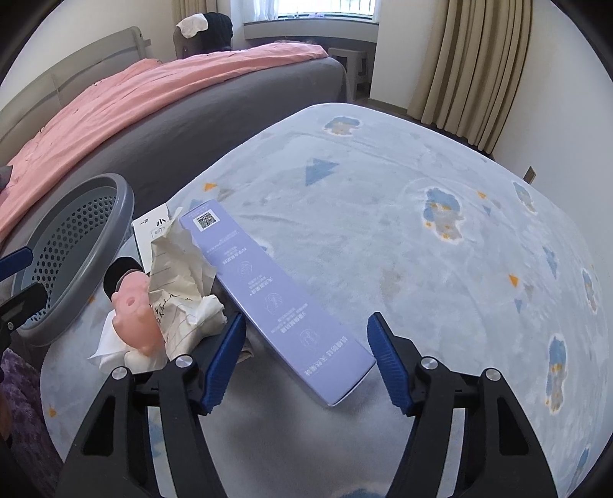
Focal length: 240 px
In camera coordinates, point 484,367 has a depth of 12.8 cm.
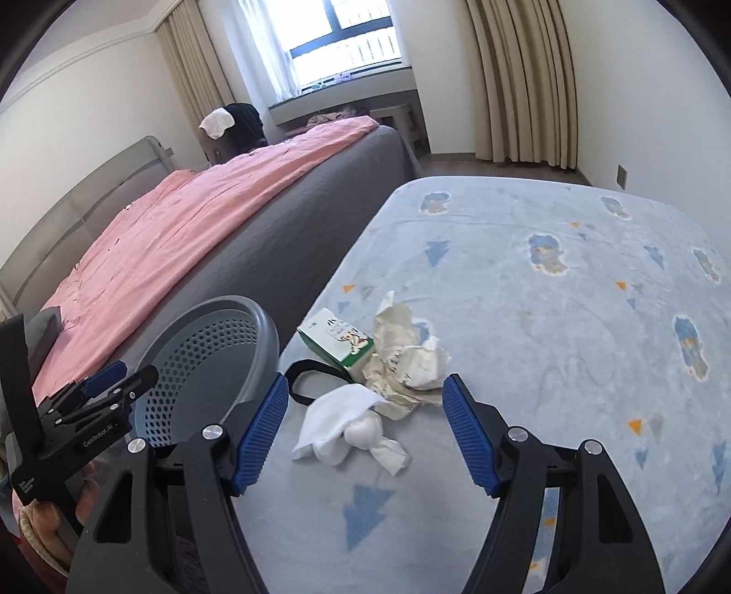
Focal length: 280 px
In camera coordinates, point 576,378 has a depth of 18.4 cm.
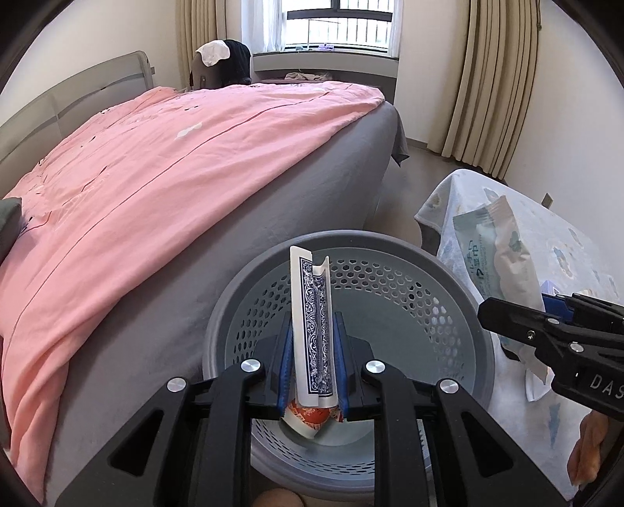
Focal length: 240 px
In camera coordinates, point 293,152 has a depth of 34.1 cm.
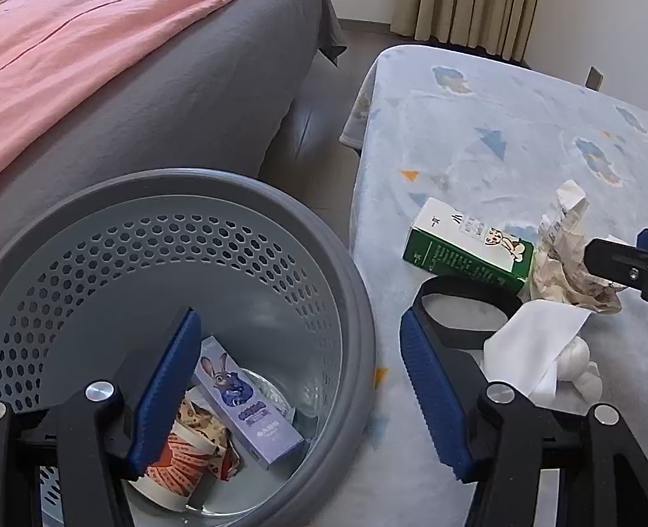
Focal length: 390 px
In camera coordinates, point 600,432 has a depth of 6.2 cm.
